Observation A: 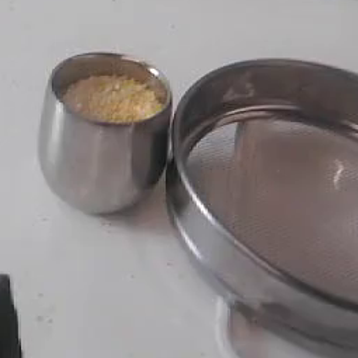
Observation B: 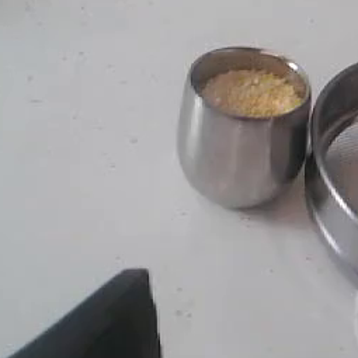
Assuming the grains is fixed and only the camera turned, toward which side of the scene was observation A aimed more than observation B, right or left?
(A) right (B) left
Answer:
(A)
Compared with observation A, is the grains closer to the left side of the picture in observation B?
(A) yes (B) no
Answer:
(B)
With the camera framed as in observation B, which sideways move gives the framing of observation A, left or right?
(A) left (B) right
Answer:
(B)
